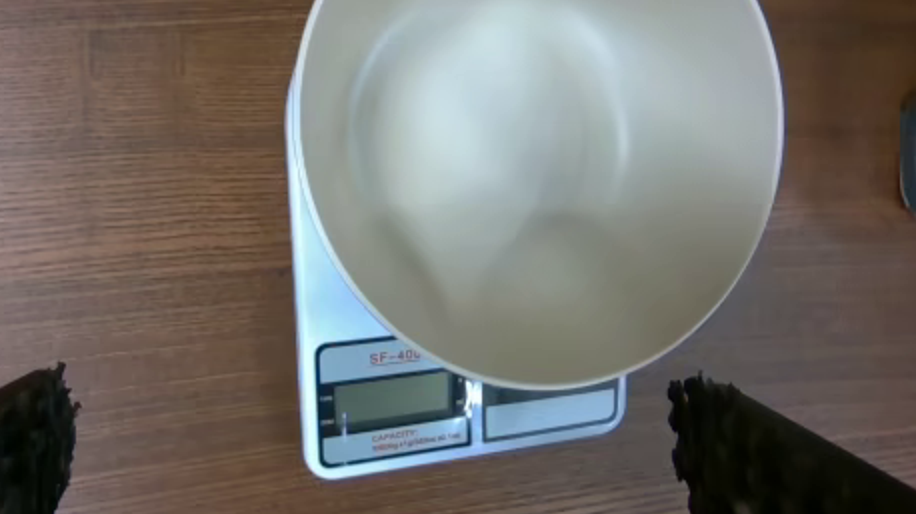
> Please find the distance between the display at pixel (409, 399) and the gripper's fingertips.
Looks like 7.5 inches.
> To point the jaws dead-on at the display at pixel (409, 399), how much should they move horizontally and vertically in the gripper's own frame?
The gripper should go 0.3 inches to the right and 5.2 inches down.
